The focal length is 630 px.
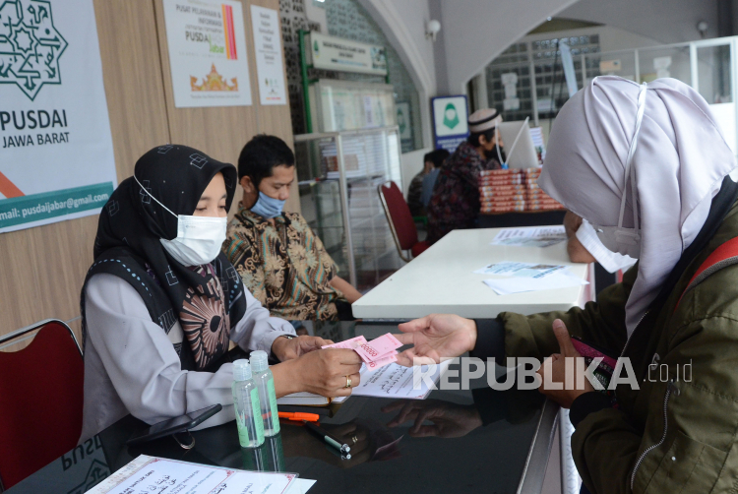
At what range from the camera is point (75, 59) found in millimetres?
2656

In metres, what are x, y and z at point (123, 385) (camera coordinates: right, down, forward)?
(-0.52, 0.29, 1.34)

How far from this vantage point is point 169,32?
3230mm

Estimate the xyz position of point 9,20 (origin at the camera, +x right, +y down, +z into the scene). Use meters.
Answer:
(-1.37, -0.86, 2.38)

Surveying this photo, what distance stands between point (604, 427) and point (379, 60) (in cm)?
676

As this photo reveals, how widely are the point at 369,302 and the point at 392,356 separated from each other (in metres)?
0.73

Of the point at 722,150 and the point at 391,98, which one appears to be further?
the point at 391,98

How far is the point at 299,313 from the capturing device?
8.46 feet

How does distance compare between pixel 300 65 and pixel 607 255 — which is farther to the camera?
pixel 300 65

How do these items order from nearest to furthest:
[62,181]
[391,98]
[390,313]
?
[390,313], [62,181], [391,98]

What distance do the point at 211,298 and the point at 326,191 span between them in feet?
11.9

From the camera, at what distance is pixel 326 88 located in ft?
18.7

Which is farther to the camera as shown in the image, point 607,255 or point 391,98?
point 391,98

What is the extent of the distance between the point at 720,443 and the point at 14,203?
7.83ft

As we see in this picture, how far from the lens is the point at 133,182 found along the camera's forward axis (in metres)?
1.54

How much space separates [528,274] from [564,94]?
11127 millimetres

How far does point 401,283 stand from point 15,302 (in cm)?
146

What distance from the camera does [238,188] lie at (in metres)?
3.67

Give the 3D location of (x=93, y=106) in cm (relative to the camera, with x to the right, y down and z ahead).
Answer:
(-119, -61, 273)

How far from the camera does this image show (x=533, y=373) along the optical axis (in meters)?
1.39

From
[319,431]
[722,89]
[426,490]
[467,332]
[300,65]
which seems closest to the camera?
[426,490]

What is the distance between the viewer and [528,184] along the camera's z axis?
3639 millimetres

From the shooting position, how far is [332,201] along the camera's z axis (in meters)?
5.22
